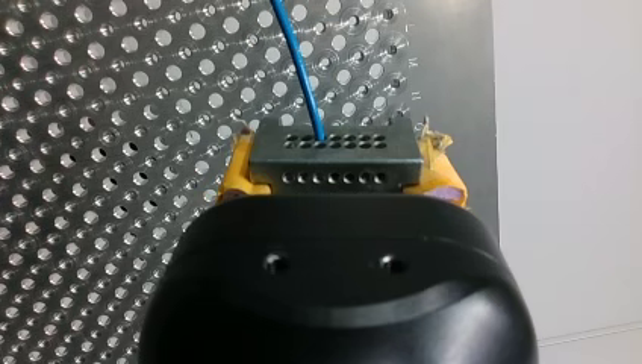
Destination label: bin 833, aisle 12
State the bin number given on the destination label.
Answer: The bin number is 833.
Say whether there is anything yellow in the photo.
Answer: Yes, there is something yellow on both sides of the grey block with holes.
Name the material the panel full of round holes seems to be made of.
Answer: Metal
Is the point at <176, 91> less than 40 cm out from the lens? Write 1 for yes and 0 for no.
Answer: 1
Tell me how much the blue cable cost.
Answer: I can't tell what the blue cable cost from a photo.
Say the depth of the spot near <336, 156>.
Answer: It's about 12.7 cm away.
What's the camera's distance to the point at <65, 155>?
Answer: Estimated at 28.9 cm.
